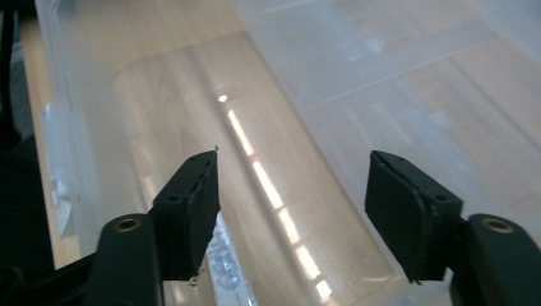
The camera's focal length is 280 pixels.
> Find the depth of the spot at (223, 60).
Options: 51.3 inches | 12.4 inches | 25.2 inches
12.4 inches
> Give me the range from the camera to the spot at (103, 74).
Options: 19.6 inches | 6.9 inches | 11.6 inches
11.6 inches
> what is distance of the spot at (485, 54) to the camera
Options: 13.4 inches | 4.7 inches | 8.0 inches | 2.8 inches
13.4 inches
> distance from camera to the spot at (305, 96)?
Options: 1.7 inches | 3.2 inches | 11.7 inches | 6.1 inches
11.7 inches
